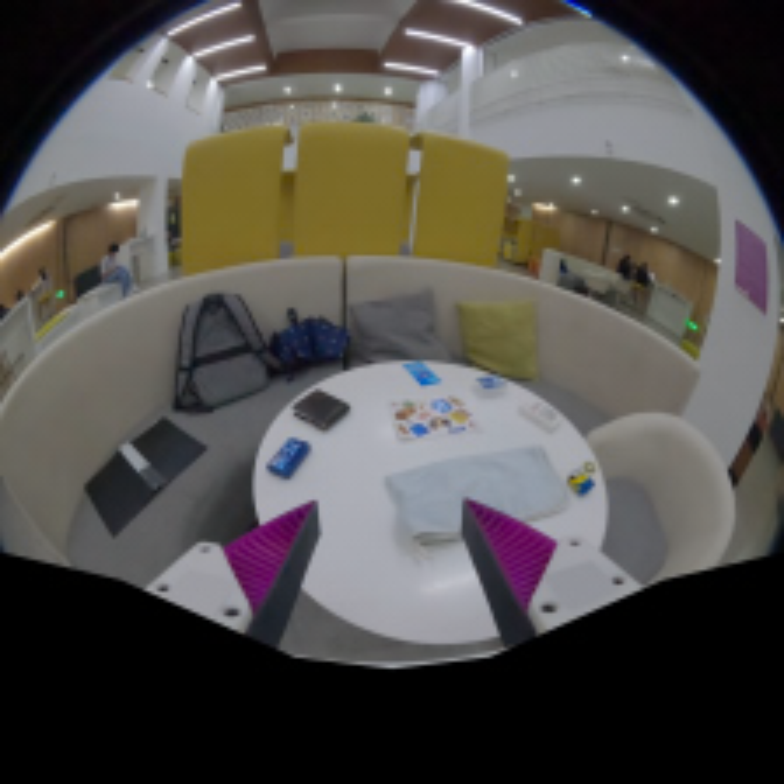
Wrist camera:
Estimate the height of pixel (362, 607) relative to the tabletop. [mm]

Its height is 0 millimetres.

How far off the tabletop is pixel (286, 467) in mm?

Its height is 21 millimetres.

